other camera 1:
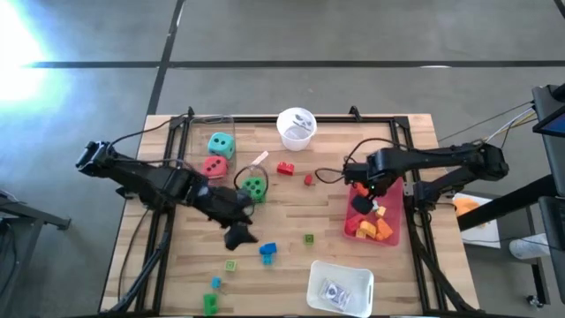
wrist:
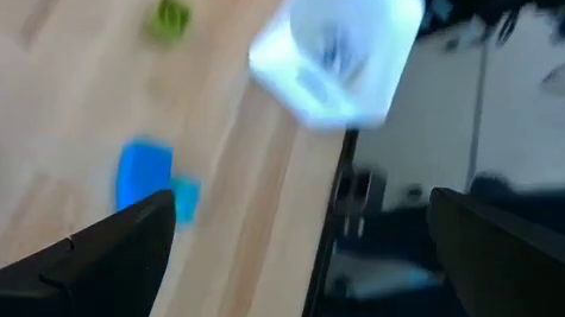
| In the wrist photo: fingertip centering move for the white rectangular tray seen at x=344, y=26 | 77 mm to the right and 22 mm up |
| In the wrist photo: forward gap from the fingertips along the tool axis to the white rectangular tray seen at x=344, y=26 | 379 mm |
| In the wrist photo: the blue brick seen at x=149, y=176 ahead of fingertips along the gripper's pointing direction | 164 mm |
